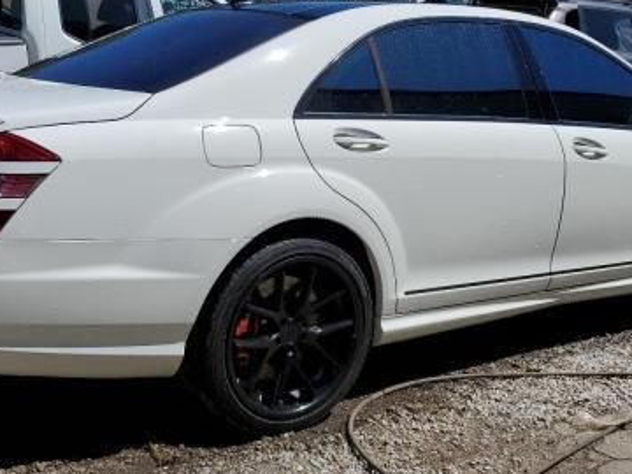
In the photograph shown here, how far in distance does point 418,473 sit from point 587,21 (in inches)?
331

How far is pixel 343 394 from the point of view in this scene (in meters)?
3.71

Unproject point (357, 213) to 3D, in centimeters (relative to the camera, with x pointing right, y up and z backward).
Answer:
(15, 9, -356)

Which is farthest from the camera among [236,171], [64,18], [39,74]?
[64,18]

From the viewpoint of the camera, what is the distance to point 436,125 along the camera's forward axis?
3.84m

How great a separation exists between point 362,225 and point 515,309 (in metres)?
1.04

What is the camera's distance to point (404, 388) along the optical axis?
13.6 ft

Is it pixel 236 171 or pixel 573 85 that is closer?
pixel 236 171

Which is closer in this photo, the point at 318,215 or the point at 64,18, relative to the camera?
the point at 318,215

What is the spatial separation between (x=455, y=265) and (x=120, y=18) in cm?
531

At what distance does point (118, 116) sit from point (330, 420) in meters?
1.45

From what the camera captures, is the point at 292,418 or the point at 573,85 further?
the point at 573,85

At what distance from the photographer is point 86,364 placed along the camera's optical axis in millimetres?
3184

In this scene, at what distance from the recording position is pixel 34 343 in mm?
3075

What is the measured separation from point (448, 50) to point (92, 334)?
1894mm

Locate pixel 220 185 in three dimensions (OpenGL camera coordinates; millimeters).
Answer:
(-317, 172, -3241)

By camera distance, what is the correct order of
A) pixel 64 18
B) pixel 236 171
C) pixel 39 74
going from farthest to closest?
pixel 64 18
pixel 39 74
pixel 236 171

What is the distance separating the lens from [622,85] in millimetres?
4669

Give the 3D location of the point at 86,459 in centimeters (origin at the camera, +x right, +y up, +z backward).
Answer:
(-79, -76, -341)

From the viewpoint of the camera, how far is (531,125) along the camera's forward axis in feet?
13.7

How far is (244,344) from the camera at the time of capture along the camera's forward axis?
3.41m

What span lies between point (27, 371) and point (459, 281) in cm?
173

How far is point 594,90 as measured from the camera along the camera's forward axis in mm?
4527
